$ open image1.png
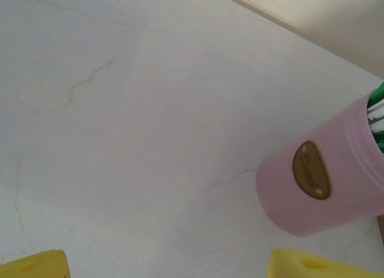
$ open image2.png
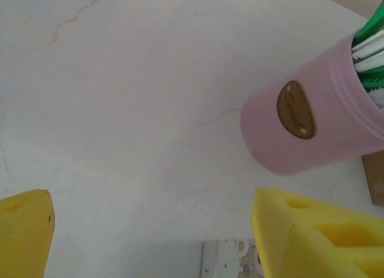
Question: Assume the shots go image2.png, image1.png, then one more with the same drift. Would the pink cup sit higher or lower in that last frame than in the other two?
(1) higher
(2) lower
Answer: (2)

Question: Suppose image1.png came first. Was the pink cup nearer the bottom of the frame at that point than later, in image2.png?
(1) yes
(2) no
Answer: (1)

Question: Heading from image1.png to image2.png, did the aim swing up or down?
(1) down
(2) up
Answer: (1)

